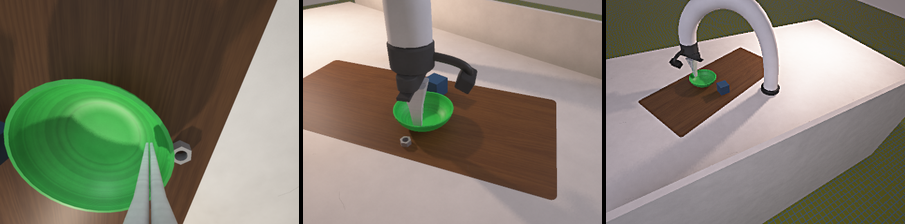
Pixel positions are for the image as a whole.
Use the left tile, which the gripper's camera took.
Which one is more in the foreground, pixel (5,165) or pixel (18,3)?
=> Pixel (18,3).
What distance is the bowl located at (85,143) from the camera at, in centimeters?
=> Around 15.2 cm.
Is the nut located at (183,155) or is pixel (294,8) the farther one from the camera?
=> The nut located at (183,155).
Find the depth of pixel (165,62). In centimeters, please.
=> Around 12.2 cm.
